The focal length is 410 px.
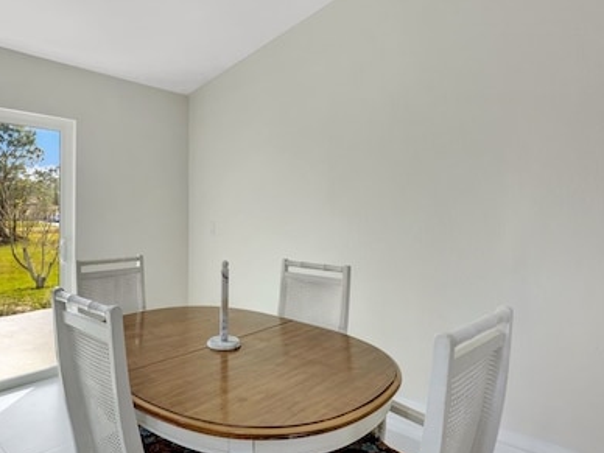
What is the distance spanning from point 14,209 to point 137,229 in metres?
0.93

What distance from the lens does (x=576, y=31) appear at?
2085 mm

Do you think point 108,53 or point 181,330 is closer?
point 181,330

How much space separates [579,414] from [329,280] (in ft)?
4.23

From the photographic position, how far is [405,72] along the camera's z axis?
2.55 m

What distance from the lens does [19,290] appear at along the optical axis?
2.68 m

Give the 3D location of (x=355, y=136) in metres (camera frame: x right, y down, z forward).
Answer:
(0.33, -0.60, 2.75)

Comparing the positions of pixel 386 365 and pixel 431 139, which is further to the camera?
pixel 431 139

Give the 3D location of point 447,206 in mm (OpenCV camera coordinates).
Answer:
(792, -121, 2454)

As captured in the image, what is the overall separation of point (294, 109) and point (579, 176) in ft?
5.68

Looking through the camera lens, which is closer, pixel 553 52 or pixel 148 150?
pixel 553 52

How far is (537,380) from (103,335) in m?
2.10

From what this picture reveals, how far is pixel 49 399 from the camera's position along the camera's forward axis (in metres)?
2.56

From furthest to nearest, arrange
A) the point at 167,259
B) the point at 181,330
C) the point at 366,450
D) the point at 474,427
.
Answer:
the point at 167,259 > the point at 181,330 > the point at 366,450 > the point at 474,427

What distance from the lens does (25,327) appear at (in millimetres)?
2735

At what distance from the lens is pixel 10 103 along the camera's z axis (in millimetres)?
2479

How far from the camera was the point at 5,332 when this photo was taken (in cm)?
264

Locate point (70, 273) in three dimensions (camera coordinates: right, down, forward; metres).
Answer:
(-1.74, 0.35, 2.91)

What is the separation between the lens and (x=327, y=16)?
2821 millimetres

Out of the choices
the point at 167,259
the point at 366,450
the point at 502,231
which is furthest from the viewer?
the point at 167,259

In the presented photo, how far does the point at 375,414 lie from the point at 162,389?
0.67m

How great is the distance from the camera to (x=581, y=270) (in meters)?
2.15

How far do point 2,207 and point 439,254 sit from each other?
282 centimetres
